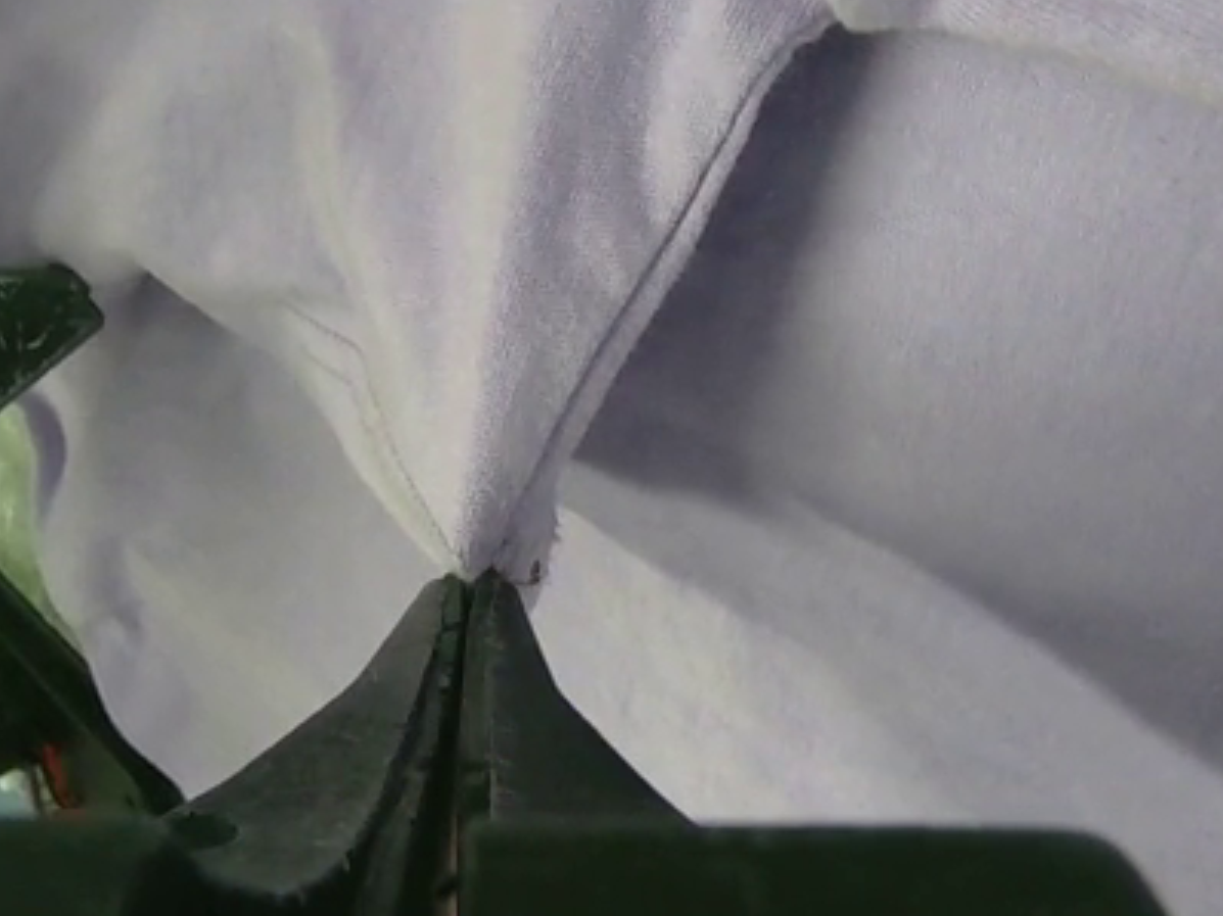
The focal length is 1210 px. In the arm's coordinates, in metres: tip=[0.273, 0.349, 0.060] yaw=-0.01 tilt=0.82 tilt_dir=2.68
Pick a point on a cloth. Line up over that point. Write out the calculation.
Cloth: pixel (963, 418)
Where the gripper would land: (686, 476)
Error right in the picture: about 0.038 m
Error up in the picture: about 0.024 m
Picture right, in the arm's axes = (cos(yaw), sin(yaw)) = (cos(-0.01), sin(-0.01)) = (1.000, -0.010)
Picture up, in the arm's axes = (-sin(yaw), cos(yaw)) = (0.010, 1.000)
Move = error right * picture right + error up * picture up = 0.038 * (1.000, -0.010) + 0.024 * (0.010, 1.000) = (0.038, 0.024) m
Goal = tip + move = (0.273, 0.349) + (0.038, 0.024) = (0.311, 0.373) m
Length of the move = sqrt(0.038^2 + 0.024^2) = 0.045 m
Lined up already (within 0.02 m)? 0.045 >= 0.02, so no
